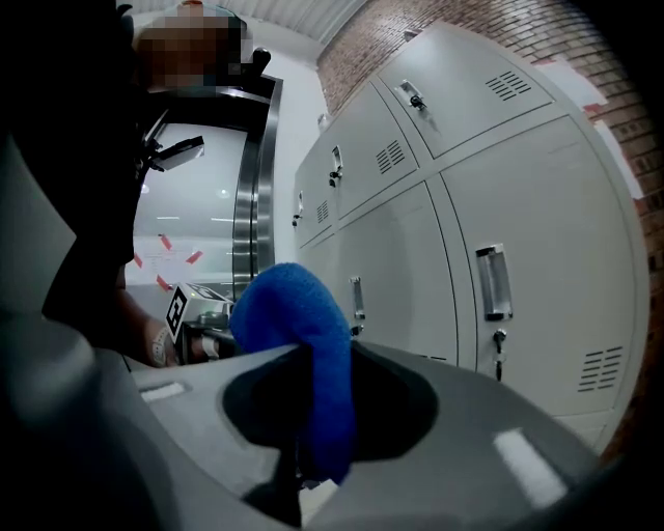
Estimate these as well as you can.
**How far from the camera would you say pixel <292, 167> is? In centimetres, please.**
Pixel <292, 167> appears at a camera distance of 80.4 centimetres.

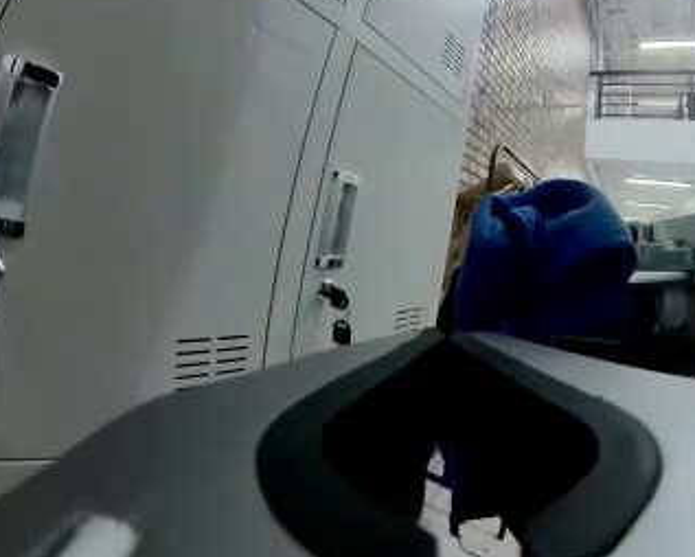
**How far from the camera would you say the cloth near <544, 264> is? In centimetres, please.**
The cloth near <544, 264> appears at a camera distance of 10.8 centimetres.

